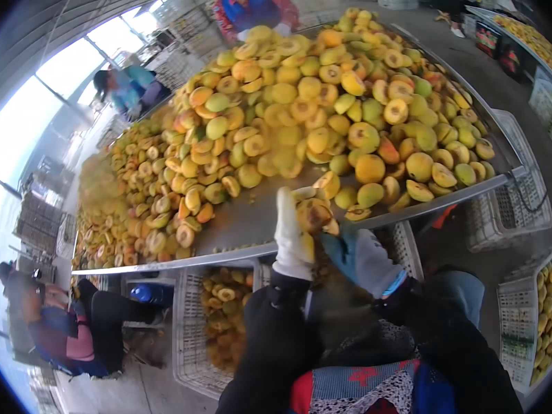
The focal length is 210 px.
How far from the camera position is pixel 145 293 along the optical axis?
78.8cm

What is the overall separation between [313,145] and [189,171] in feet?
1.165

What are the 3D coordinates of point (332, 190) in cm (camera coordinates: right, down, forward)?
(11.7, -3.4, 42.8)

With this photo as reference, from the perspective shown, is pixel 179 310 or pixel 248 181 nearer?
pixel 248 181

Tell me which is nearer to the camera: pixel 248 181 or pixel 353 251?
pixel 353 251

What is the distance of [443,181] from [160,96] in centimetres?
184.8

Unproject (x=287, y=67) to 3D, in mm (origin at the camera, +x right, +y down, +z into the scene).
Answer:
(27, -329, 419)

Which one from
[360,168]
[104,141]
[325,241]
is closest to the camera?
[325,241]

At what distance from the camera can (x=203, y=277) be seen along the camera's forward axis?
827mm

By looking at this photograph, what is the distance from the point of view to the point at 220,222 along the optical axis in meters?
0.587

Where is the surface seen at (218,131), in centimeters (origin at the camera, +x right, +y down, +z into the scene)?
(-14.8, -19.3, 50.1)

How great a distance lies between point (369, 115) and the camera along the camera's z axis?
420mm

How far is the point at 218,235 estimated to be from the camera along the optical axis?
0.572 meters

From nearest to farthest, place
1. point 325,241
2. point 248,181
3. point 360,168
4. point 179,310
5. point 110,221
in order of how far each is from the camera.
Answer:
point 325,241
point 360,168
point 248,181
point 179,310
point 110,221

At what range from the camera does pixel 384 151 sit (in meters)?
0.392

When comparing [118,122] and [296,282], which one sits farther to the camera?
[118,122]

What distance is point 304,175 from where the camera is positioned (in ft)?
1.780

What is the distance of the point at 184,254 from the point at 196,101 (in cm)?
42.4

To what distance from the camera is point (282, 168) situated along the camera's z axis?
20.47 inches

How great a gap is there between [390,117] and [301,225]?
0.322 meters

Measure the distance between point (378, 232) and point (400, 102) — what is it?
0.522 metres

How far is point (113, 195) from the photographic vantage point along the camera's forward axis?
740 mm

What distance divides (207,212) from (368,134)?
455mm
